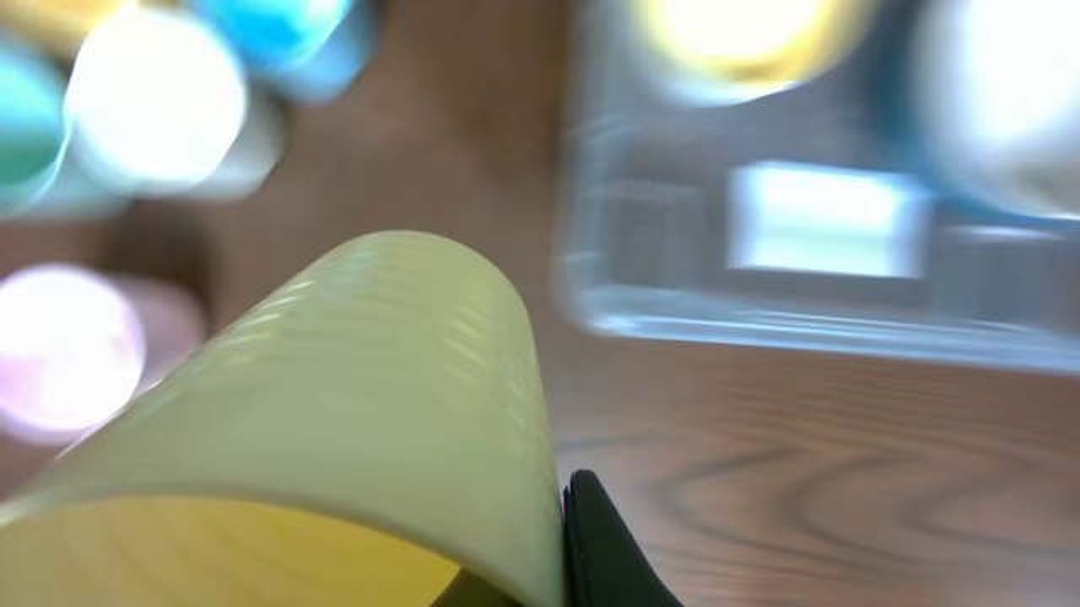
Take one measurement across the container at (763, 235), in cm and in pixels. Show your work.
Physical size ≈ 20.0 cm
Edges: (815, 350), (837, 64)
Size in the image = √((837 - 815)² + (350 - 64)²) = 287 px
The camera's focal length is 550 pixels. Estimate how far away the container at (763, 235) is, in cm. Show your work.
Depth = focal length × physical size / size in the image = 550 × 20.0 / 287 = 38.3 cm
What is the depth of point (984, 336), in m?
0.399
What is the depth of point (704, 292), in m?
0.378
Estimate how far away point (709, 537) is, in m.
0.388
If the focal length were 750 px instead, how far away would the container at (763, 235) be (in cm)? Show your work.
Depth = focal length × physical size / size in the image = 750 × 20.0 / 287 = 52.3 cm
